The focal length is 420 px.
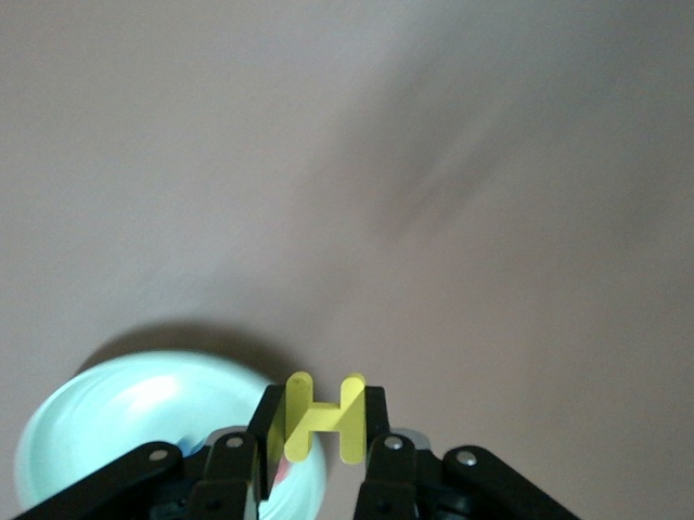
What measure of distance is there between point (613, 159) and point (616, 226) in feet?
0.146

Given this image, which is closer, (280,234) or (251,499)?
(251,499)

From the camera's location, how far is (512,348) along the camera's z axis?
0.300 m

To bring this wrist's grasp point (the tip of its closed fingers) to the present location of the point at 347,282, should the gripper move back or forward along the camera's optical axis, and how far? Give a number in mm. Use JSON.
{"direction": "forward", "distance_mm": 114}

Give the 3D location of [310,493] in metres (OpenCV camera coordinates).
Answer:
(-0.029, 0.166, 0.303)

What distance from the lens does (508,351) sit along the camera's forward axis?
300mm

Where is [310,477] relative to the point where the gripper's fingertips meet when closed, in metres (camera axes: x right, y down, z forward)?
(-0.019, 0.092, 0.140)

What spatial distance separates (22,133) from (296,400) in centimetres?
22.8

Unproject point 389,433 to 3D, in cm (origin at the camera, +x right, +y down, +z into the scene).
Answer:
(1.2, 5.0, 12.4)

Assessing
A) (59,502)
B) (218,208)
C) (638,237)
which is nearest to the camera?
(59,502)

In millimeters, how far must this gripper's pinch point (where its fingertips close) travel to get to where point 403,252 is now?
138

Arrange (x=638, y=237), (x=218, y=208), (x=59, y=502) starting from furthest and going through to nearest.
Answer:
(x=638, y=237), (x=218, y=208), (x=59, y=502)

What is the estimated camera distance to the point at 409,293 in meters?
0.283

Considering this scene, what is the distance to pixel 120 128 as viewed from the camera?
24.2 centimetres

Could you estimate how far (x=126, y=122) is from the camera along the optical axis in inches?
9.50

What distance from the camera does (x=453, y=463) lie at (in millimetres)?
108

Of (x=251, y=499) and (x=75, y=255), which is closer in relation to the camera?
(x=251, y=499)

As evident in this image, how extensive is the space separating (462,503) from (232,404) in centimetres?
22.5

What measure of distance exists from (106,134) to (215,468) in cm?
21.7

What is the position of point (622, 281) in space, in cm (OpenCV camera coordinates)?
(18.9, 1.1, 28.8)

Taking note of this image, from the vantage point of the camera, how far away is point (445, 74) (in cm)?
24.3

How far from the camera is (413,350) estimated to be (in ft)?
0.971

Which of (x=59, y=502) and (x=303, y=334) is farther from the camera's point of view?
(x=303, y=334)

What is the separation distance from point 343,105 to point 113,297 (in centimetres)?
19.1

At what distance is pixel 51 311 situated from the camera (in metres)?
0.273

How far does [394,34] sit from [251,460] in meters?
0.227

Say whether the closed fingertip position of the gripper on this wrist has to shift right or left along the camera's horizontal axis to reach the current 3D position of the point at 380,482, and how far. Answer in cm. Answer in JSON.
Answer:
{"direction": "right", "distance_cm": 1.7}
